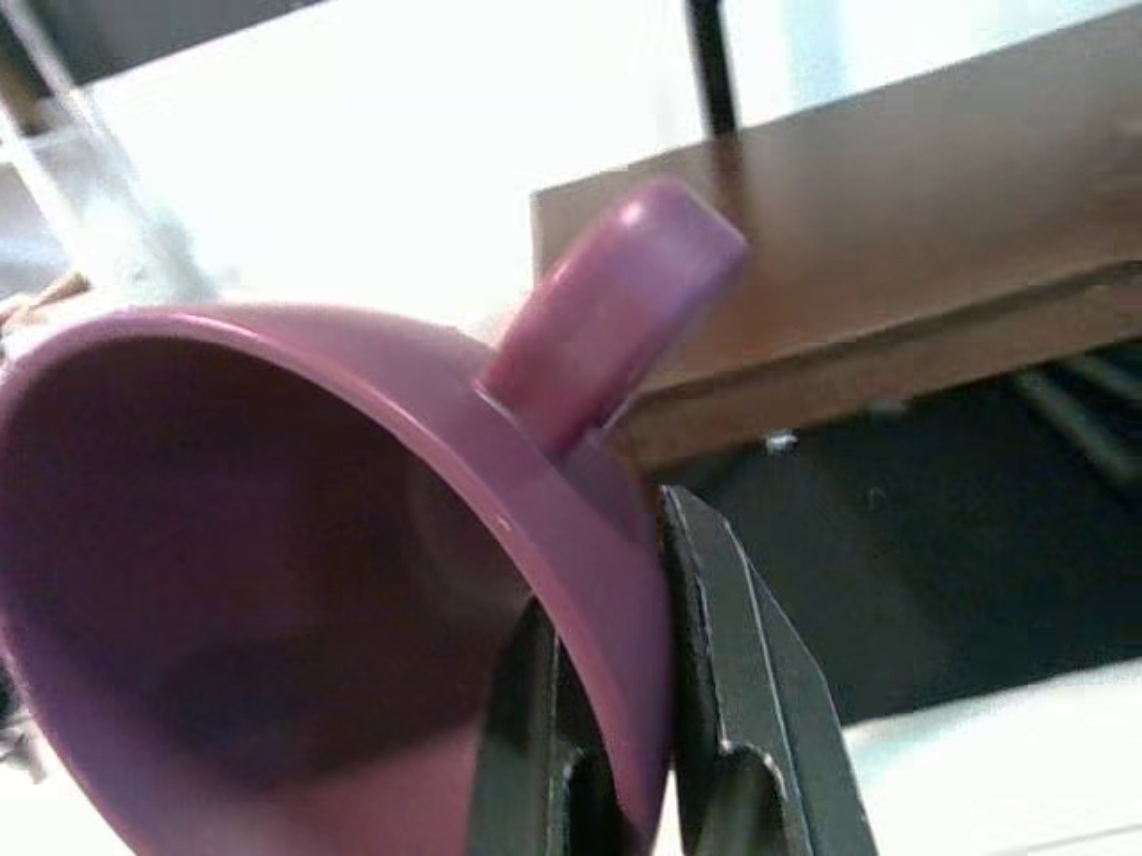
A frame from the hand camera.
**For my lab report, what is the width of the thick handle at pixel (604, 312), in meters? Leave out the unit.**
0.012

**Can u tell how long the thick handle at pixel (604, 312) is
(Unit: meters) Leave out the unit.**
0.026

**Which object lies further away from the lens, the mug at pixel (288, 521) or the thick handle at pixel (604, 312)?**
mug

